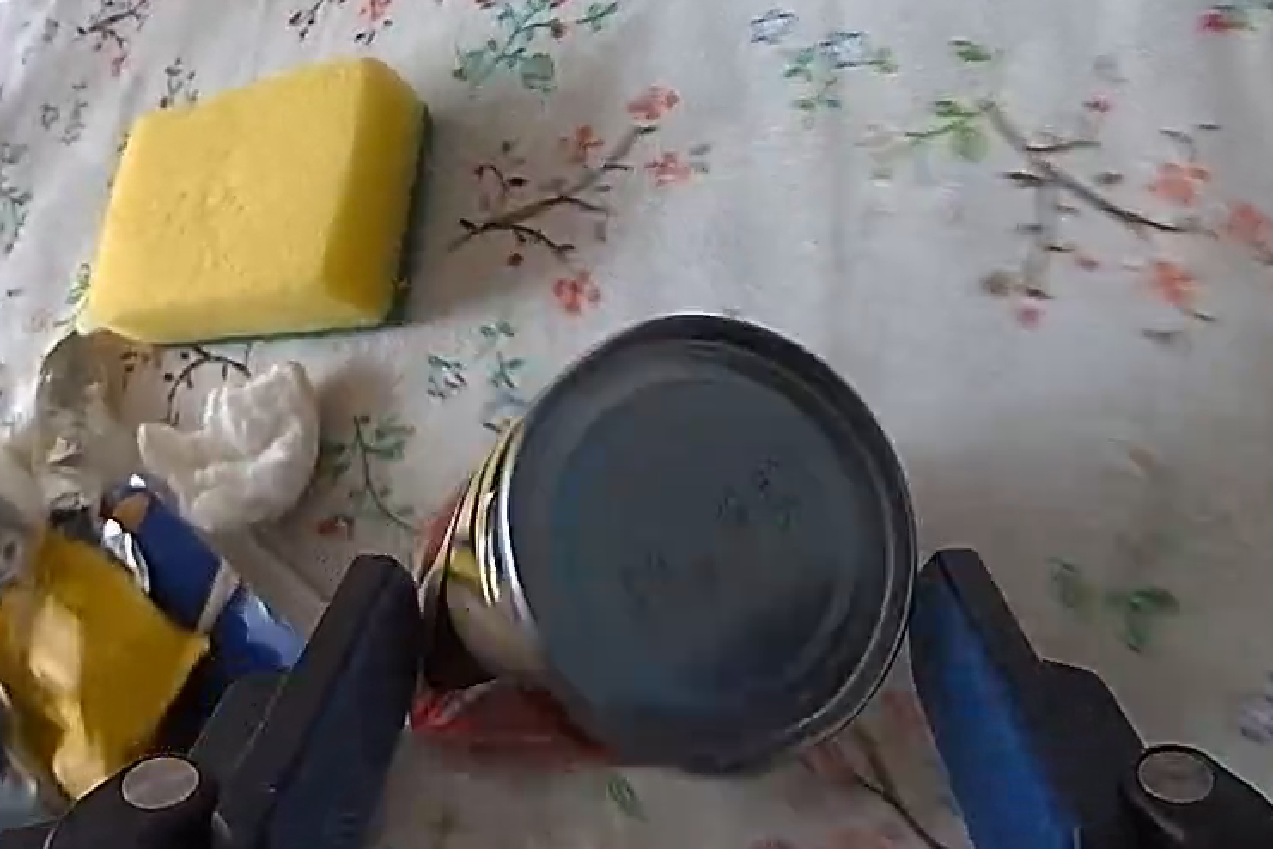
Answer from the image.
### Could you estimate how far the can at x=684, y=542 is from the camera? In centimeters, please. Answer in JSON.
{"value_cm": 11.7}

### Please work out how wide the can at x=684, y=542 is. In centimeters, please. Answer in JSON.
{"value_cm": 5.1}

